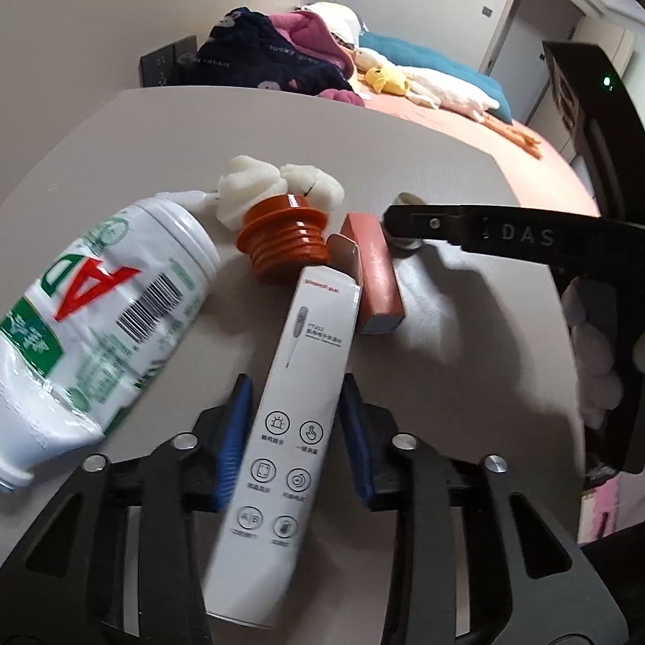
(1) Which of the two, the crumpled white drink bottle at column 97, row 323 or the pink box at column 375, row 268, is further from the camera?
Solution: the pink box
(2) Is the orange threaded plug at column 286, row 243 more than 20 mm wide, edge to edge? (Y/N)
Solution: Y
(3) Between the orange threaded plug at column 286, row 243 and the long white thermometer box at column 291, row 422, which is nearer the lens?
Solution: the long white thermometer box
